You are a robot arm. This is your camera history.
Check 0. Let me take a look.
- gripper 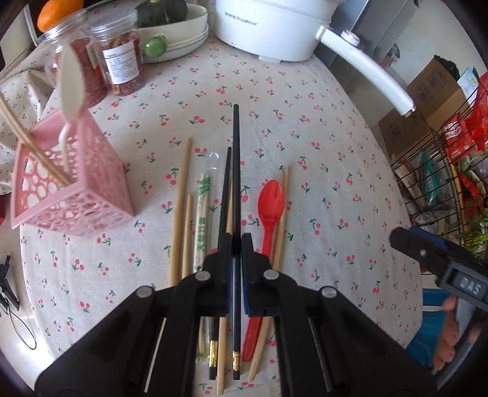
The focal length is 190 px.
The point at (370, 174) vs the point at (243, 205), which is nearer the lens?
The point at (243, 205)
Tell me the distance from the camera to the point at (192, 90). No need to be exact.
224 mm
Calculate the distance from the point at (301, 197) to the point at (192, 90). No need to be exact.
196 mm
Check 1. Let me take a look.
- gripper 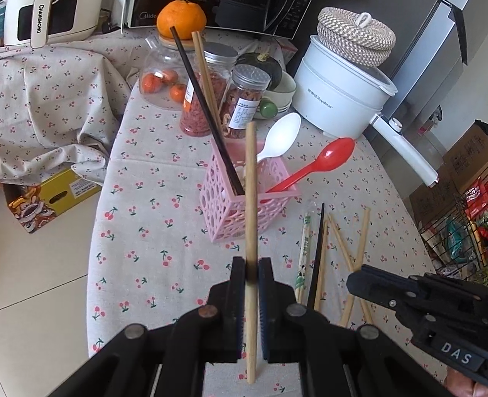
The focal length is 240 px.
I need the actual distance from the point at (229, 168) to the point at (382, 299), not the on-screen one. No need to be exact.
181 mm
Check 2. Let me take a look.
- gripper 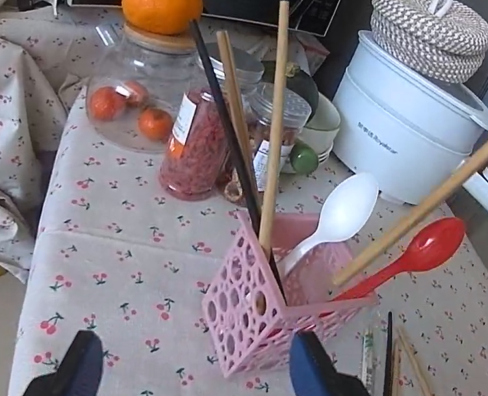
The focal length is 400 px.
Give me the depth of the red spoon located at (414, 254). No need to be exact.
220 mm
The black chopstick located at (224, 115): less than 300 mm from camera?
Yes
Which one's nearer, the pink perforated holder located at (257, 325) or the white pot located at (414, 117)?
The pink perforated holder
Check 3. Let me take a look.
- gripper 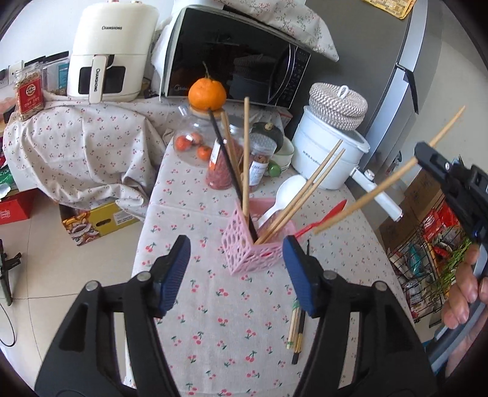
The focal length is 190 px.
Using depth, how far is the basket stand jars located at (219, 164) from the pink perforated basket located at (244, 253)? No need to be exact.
184 mm
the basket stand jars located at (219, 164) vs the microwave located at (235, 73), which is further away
The microwave
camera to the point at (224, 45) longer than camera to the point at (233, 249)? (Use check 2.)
No
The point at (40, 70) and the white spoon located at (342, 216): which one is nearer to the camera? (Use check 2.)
The white spoon located at (342, 216)
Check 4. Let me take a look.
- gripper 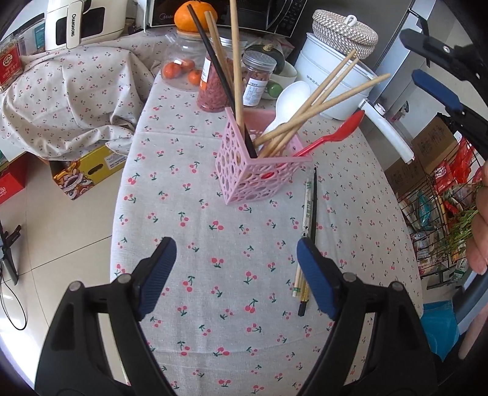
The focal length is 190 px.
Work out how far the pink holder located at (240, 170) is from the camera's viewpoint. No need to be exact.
179 mm
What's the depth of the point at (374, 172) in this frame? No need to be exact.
381 mm
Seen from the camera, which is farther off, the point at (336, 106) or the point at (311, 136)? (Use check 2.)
The point at (336, 106)
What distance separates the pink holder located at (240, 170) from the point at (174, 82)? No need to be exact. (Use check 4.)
291 mm
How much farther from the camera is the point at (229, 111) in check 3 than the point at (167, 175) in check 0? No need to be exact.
382 mm
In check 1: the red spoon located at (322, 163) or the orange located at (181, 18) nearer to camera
The red spoon
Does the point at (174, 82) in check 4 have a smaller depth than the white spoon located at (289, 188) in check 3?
No
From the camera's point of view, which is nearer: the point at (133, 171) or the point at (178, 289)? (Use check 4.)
The point at (178, 289)
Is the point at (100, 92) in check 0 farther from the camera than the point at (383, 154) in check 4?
No
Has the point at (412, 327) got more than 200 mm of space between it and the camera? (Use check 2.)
Yes
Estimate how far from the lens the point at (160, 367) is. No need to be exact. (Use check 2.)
252 mm
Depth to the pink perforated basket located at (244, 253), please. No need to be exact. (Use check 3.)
223 mm
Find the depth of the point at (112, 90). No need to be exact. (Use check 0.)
197 mm
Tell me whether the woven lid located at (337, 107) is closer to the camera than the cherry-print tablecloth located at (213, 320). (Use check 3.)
No
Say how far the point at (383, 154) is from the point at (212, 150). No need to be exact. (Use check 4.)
1401 mm
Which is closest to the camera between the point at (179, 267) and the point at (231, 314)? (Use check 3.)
The point at (179, 267)
